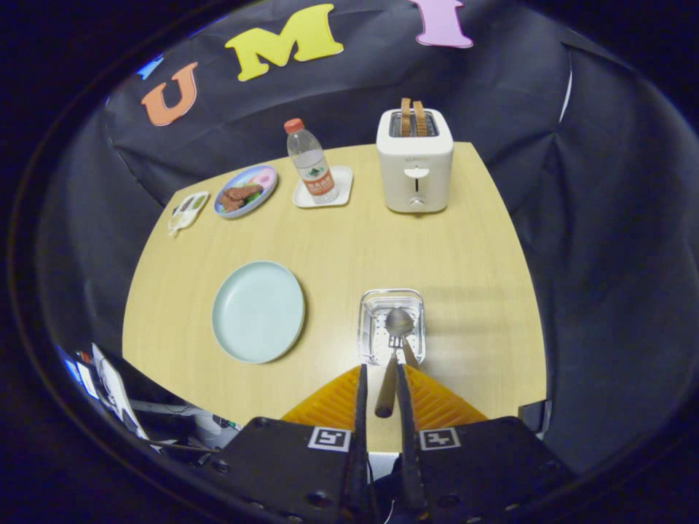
(1) From this vantage point, how far off is the white toaster located at (x=416, y=161), in mm?
Solution: 316 mm.
(2) Can you tell how far the small white tray located at (x=343, y=191) is from the camera, in mm?
Solution: 513 mm.
(3) does the camera sit more than 860 mm from the tabletop located at (x=467, y=291)
Solution: No.
(4) how far away is the pale green plate located at (x=258, y=311) from the camera in this shot
[mm]
Solution: 408 mm.
(5) Say the depth of the spot at (x=353, y=362). [mm]
Solution: 331 mm.
(6) Work out how far the small white tray located at (x=343, y=191) is from the spot at (x=265, y=383). [mm]
Solution: 477 mm.
(7) Estimate how far from the lens the spot at (x=257, y=376) is. [mm]
Solution: 347 mm.
(8) In this picture, how far from the camera is the spot at (x=288, y=354), in mm?
Solution: 358 mm.
